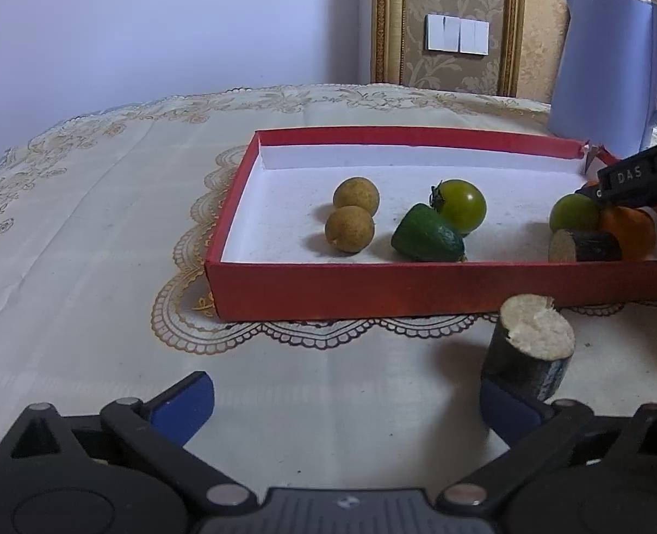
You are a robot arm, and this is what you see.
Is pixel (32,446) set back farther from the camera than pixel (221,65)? no
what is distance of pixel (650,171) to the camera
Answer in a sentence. Pixel (650,171) sits about 6.4 in away.
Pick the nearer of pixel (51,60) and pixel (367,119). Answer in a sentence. It looks like pixel (367,119) is nearer.
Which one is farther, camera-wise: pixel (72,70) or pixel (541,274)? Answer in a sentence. Pixel (72,70) is farther.
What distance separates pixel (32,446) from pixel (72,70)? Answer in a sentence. They're about 38.6 in apart.
